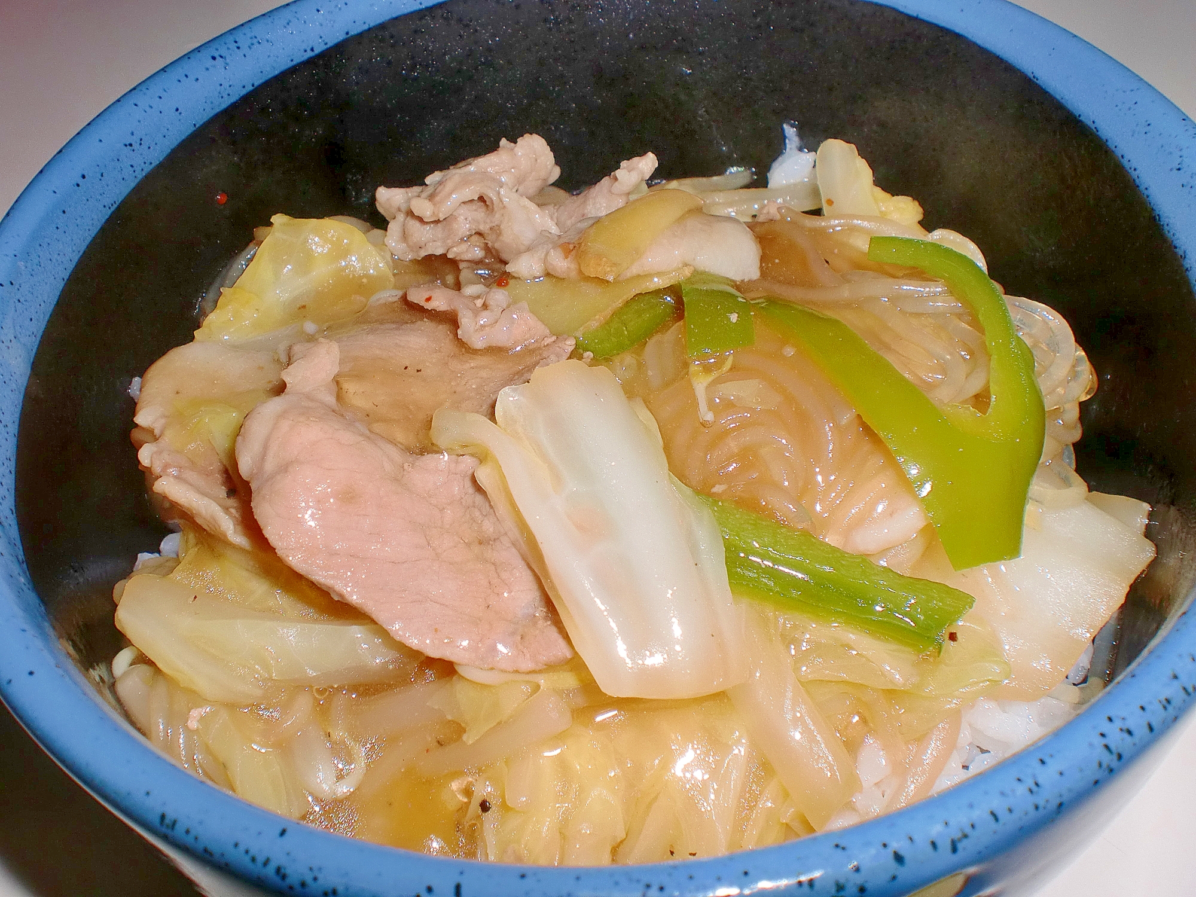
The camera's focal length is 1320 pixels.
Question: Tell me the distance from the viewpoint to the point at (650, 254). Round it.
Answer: 19 cm

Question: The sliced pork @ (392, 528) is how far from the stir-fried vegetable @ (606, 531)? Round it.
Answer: 3 cm

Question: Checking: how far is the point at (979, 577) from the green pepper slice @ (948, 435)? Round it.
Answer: 2 cm

